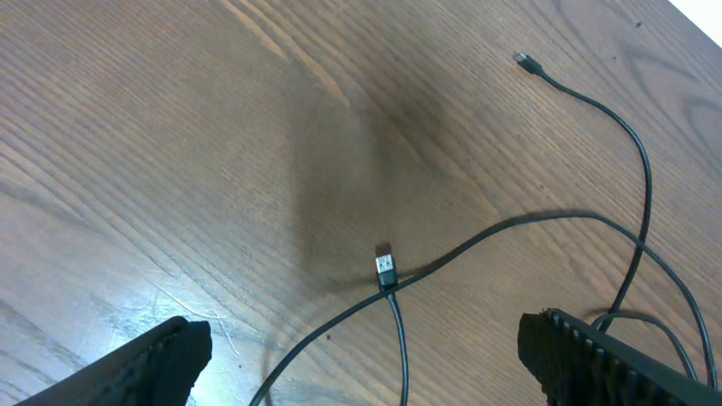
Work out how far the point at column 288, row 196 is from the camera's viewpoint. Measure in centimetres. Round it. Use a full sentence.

Measured from the camera, the point at column 288, row 196 is 28 cm away.

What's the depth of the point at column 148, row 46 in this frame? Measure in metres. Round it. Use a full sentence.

The point at column 148, row 46 is at a depth of 0.27 m.

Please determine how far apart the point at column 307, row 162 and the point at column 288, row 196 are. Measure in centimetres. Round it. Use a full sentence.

The vector from the point at column 307, row 162 to the point at column 288, row 196 has a length of 3 cm.

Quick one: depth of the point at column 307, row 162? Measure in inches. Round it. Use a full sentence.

Measured from the camera, the point at column 307, row 162 is 11 in away.

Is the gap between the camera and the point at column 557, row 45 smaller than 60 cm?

yes

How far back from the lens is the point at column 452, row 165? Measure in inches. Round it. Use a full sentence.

In camera coordinates, the point at column 452, row 165 has a depth of 12 in.

